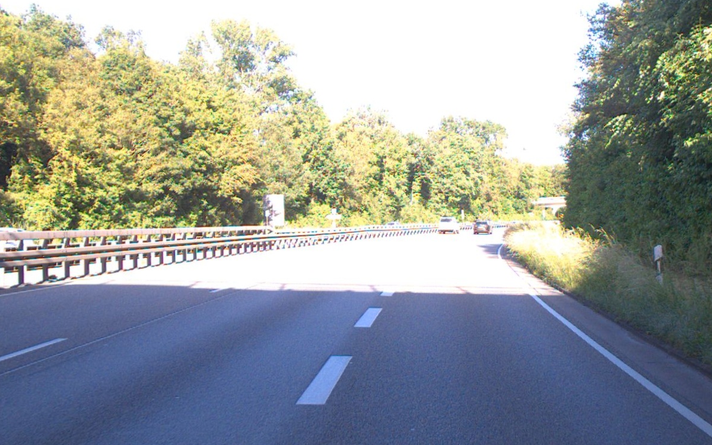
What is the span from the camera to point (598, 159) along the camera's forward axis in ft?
163

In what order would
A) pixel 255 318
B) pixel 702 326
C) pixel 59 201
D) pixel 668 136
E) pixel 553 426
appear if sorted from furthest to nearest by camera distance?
pixel 59 201 → pixel 668 136 → pixel 255 318 → pixel 702 326 → pixel 553 426

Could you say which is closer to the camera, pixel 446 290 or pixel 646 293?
pixel 646 293

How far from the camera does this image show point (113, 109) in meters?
72.6

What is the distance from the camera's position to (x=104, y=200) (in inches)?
2733

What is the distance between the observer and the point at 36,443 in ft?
22.8

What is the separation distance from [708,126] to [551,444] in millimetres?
16479

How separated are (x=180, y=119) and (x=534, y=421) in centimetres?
7579

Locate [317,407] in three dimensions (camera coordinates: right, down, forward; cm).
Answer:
(-31, 147, 810)

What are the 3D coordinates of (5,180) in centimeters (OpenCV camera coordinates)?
(-2486, -288, 7164)

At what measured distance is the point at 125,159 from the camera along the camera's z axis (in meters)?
71.9

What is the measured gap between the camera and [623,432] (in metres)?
7.11

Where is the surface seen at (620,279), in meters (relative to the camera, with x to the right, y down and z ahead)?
(4.17, 0.85, 14.99)

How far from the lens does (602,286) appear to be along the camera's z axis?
17.5 m

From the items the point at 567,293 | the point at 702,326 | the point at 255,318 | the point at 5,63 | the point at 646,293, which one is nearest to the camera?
the point at 702,326

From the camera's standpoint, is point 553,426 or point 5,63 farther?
point 5,63

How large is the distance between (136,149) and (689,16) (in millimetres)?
61396

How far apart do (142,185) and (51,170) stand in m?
14.0

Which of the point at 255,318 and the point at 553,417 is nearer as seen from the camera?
the point at 553,417

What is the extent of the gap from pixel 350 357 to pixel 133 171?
69841mm

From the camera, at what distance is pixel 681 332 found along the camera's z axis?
11255 mm

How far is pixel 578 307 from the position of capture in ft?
57.5

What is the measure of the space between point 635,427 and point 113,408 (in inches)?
165
